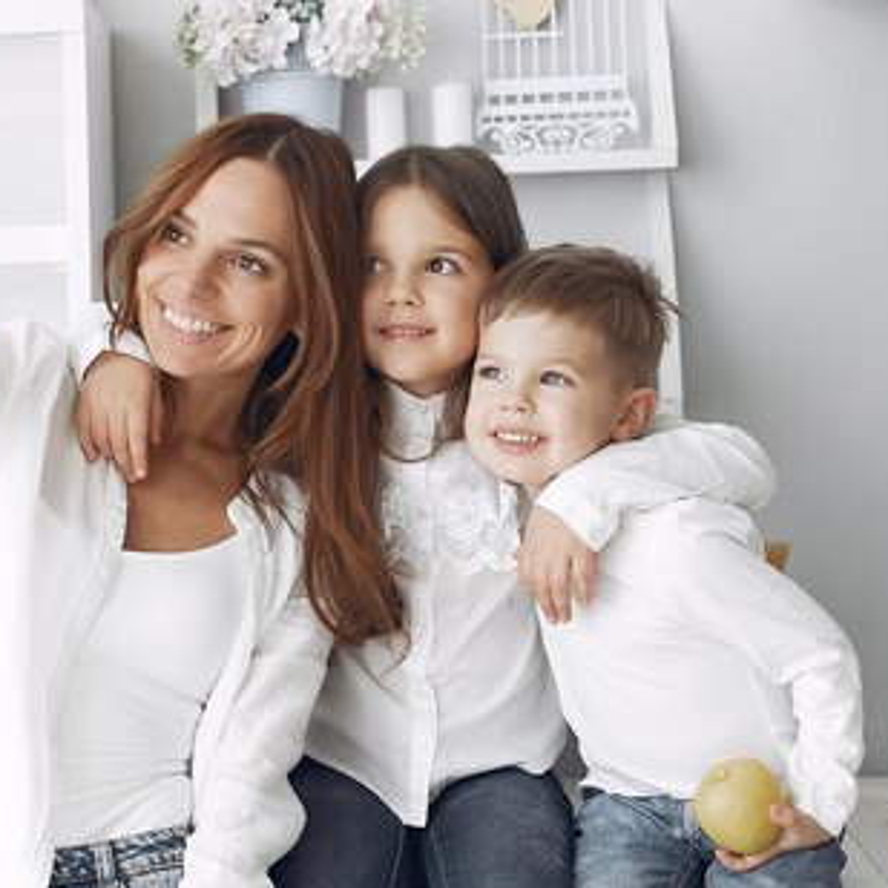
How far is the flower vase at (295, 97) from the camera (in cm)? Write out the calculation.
Opposite edges: (234, 86), (342, 110)
Actual span ≈ 12.6 cm
Apparent span = √((342 - 234)² + (110 - 86)²) = 111 px
Focal length ≈ 2080 px
Depth = focal length × actual span / apparent span = 2080 × 12.6 / 111 = 236.1 cm
